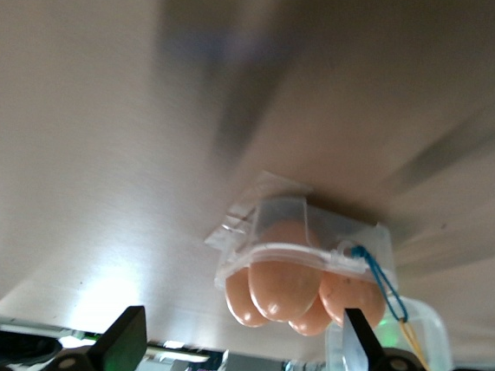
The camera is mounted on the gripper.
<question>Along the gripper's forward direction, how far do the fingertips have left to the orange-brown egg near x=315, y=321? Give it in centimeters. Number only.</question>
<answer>5.8</answer>
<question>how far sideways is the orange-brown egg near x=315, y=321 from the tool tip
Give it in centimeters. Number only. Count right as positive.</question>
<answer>4.2</answer>
